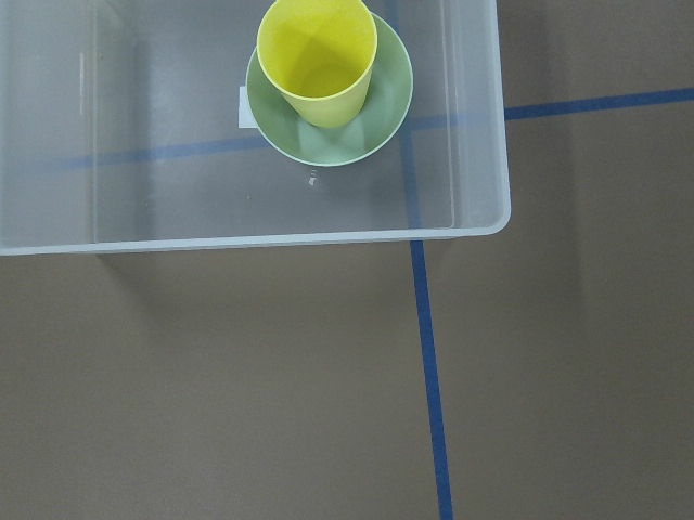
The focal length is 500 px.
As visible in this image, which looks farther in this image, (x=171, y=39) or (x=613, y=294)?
(x=171, y=39)

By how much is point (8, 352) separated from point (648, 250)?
513 millimetres

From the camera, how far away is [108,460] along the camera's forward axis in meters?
0.397

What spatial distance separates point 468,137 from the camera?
1.198ft

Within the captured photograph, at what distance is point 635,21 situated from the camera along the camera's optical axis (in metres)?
0.399

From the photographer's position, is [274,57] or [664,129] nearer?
[274,57]

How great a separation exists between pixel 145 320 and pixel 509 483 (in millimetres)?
309

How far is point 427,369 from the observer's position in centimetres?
38.9

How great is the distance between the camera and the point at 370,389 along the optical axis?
39.1 cm

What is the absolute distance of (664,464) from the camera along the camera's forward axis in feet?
1.237

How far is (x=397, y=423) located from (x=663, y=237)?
24.9 cm

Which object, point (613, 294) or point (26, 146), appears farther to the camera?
point (613, 294)

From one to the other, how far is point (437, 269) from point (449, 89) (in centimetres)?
14.4

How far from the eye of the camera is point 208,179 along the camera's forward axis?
0.408 meters

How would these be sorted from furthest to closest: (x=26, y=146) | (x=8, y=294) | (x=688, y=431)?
(x=8, y=294), (x=688, y=431), (x=26, y=146)

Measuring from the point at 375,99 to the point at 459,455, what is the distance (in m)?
0.285

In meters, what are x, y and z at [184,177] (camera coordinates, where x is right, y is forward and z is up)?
(-0.132, 0.409, 0.070)

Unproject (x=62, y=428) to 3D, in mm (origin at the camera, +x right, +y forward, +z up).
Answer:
(-227, 400, -132)

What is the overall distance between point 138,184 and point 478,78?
27.4cm

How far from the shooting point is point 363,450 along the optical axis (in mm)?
388

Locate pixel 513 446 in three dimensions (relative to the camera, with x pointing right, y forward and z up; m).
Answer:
(0.126, 0.383, -0.140)

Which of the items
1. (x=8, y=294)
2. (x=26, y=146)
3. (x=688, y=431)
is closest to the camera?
(x=26, y=146)

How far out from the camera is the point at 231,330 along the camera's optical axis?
39.9 centimetres
